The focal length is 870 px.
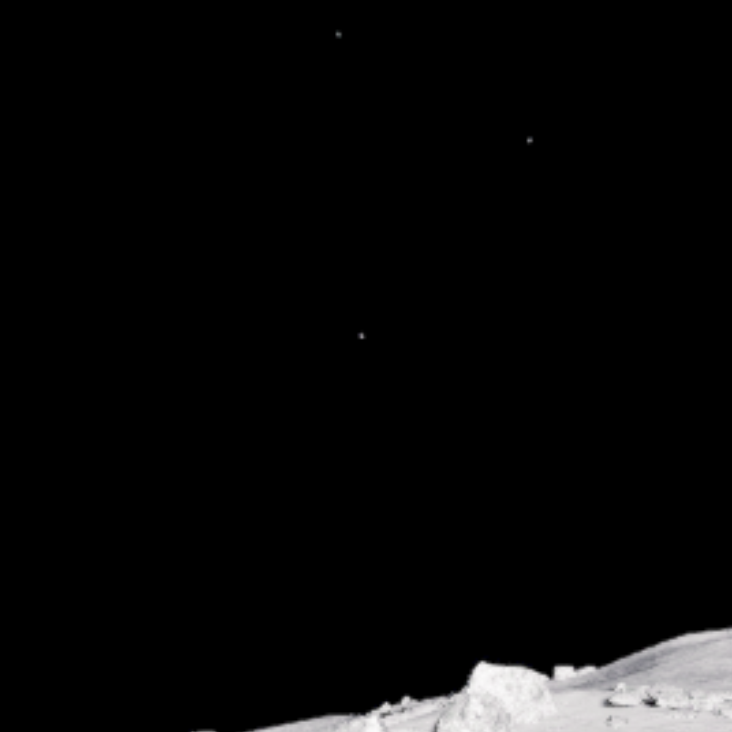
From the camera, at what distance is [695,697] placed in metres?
28.5

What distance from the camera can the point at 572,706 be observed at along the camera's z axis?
102ft

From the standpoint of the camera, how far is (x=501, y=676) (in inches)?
1179

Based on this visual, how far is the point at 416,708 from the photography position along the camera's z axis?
6289 cm
